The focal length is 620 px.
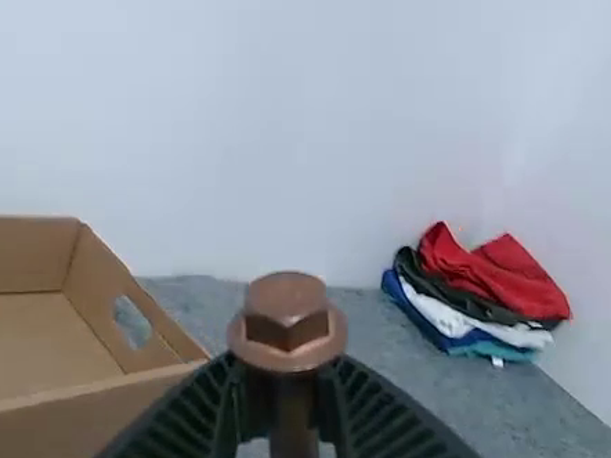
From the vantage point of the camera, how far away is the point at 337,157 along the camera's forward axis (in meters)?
0.656

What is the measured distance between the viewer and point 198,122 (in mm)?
551

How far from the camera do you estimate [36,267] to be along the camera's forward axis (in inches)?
19.00

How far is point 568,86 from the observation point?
77.0 centimetres

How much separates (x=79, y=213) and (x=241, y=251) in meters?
0.172

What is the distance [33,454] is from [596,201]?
64.7cm

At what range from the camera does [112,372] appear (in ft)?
1.459

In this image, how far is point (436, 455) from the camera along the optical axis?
0.092 meters

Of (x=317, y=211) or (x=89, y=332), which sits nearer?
(x=89, y=332)

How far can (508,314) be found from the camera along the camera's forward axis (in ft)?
2.311

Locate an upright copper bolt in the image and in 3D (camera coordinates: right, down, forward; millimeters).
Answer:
[285,323], at (-4, 17, 110)

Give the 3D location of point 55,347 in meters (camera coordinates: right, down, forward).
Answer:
(-0.177, 0.084, 0.446)

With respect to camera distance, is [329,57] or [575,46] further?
[575,46]

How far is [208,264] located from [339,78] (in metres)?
0.226

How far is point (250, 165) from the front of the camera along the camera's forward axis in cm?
60.3

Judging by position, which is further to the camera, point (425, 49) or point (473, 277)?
point (473, 277)

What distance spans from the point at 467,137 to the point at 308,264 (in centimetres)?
24.8

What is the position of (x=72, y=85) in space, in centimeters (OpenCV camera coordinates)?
(-17.4, -10.7, 47.9)
